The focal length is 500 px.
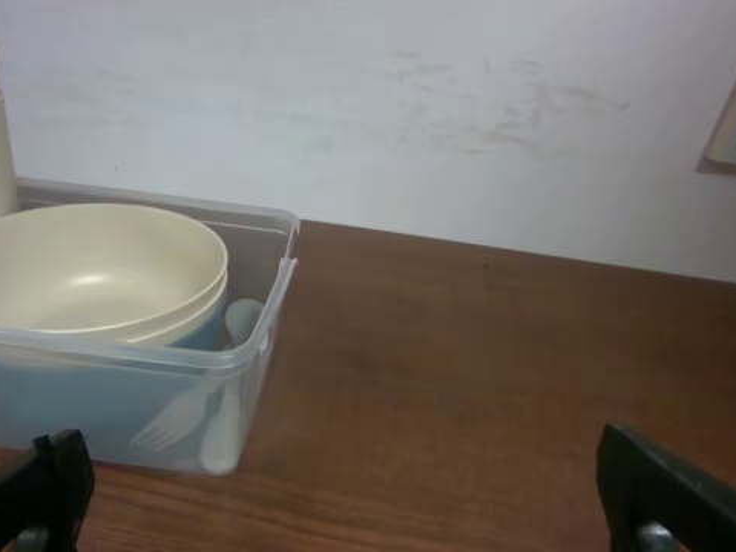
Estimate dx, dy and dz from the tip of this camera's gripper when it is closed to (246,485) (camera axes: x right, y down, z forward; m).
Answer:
(-0.063, 0.087, 0.188)

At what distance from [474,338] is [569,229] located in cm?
25.4

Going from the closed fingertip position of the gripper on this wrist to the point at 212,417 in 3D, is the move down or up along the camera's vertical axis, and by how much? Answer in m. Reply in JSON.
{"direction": "down", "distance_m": 0.039}

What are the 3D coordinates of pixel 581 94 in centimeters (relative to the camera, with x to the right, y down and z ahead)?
(22.8, -19.5, 54.8)

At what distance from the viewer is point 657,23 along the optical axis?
0.509 meters

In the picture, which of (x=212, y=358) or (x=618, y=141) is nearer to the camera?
(x=212, y=358)

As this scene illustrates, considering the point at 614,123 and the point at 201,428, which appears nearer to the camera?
the point at 201,428

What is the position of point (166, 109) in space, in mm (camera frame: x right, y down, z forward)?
(-246, -203, 587)

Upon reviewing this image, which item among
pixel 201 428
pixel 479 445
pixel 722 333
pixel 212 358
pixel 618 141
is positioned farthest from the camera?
pixel 618 141

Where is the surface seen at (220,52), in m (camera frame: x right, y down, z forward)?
(-0.169, -0.254, 0.552)

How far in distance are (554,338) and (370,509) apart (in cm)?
26.4

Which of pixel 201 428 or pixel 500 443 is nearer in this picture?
pixel 201 428

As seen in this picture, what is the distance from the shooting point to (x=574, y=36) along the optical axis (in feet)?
1.708

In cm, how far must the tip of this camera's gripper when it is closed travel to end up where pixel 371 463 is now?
23.1

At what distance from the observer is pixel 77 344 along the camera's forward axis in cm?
22.3

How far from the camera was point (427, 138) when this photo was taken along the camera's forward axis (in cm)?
58.3

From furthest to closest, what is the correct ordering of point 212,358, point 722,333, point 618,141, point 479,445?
point 618,141 → point 722,333 → point 479,445 → point 212,358

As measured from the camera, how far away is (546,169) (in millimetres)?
590

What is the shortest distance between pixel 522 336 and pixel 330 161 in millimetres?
303

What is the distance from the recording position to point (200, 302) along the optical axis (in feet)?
0.952

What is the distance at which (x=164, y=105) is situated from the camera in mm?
584

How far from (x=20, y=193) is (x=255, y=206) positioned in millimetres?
300

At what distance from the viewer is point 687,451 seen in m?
0.364

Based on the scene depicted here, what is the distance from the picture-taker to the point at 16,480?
0.230ft

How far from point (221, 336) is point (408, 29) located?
0.378 metres

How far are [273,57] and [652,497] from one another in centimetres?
56.8

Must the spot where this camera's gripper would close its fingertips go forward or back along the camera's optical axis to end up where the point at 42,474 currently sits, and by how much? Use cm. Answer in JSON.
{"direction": "back", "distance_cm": 1.9}
